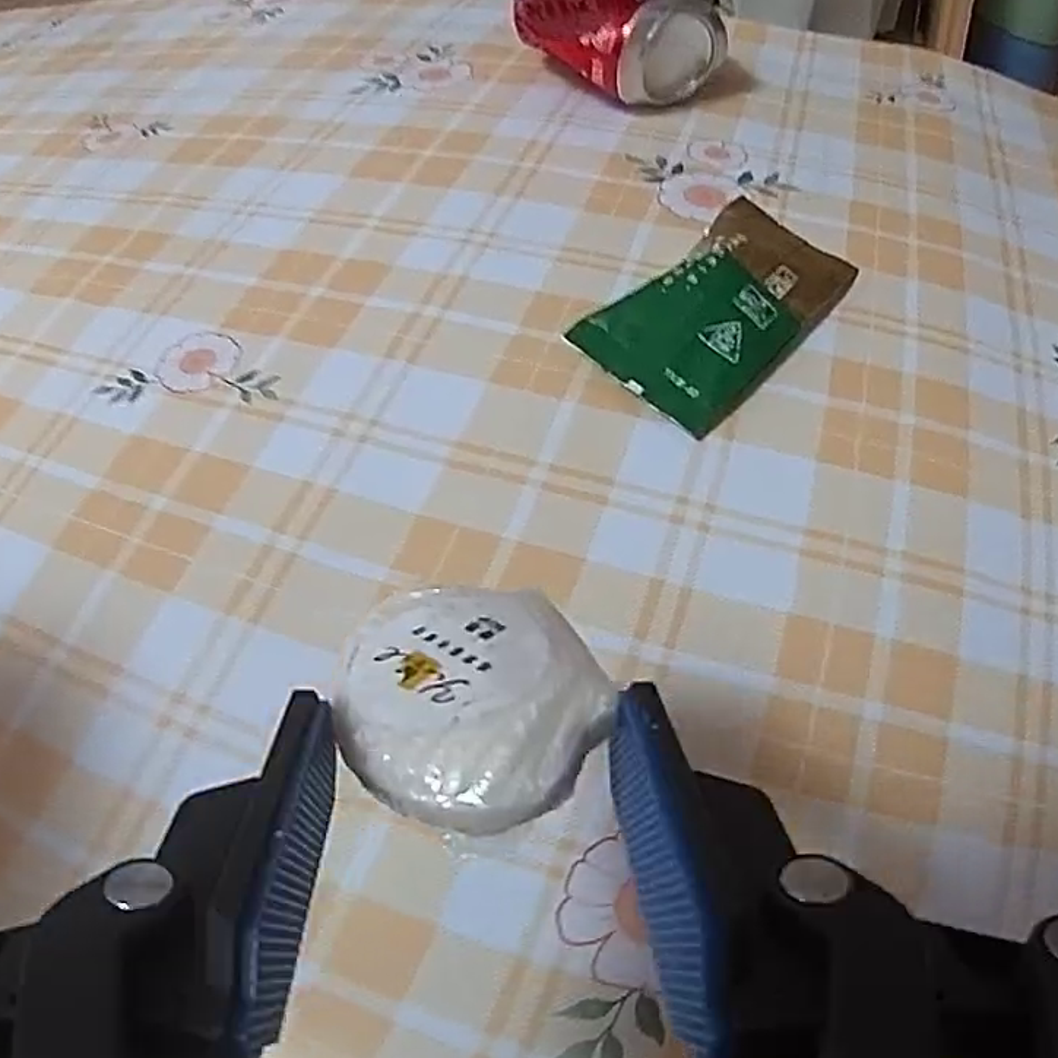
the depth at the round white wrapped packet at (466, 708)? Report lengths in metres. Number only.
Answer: 0.119
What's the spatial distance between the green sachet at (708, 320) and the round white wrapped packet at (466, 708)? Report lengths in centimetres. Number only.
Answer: 19.6
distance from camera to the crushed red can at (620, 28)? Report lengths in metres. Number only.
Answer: 0.357
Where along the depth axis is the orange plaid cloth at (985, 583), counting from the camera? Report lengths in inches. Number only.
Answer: 8.9
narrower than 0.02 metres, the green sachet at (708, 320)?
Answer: No.
